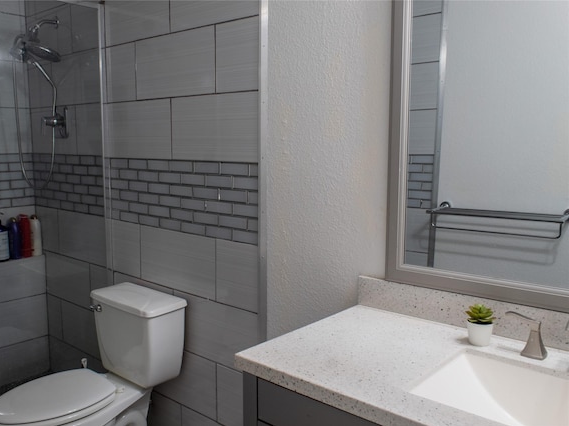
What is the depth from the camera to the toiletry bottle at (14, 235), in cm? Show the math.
Edges: (12, 217), (16, 259)
True size across the line of sight ≈ 17.6 cm
Apparent size = √((16 - 12)² + (259 - 217)²) = 42 px
Focal length ≈ 550 px
Depth = focal length · true size / apparent size = 550 · 17.6 / 42 = 230.5 cm
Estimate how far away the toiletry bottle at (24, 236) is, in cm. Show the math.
Edges: (23, 214), (27, 257)
True size across the line of sight ≈ 18.4 cm
Apparent size = √((27 - 23)² + (257 - 214)²) = 43 px
Depth = focal length · true size / apparent size = 550 · 18.4 / 43 = 235.3 cm
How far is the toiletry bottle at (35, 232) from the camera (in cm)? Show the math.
Edges: (34, 214), (37, 255)
True size across the line of sight ≈ 17.7 cm
Apparent size = √((37 - 34)² + (255 - 214)²) = 41 px
Depth = focal length · true size / apparent size = 550 · 17.7 / 41 = 237.4 cm
